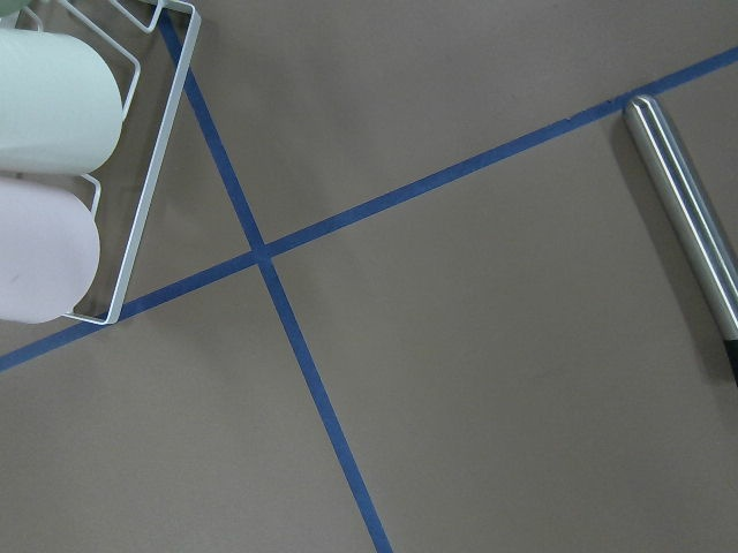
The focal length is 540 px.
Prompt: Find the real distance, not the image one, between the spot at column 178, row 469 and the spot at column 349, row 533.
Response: 12.6 cm.

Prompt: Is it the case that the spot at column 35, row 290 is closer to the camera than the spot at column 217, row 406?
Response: Yes.

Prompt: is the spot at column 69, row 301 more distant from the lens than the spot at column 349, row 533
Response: No.

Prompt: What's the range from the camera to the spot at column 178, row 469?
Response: 36.8 cm.

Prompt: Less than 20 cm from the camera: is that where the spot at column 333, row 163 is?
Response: No.

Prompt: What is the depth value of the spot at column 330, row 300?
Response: 37.2 cm.

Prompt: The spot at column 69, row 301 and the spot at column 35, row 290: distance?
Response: 2.3 cm.

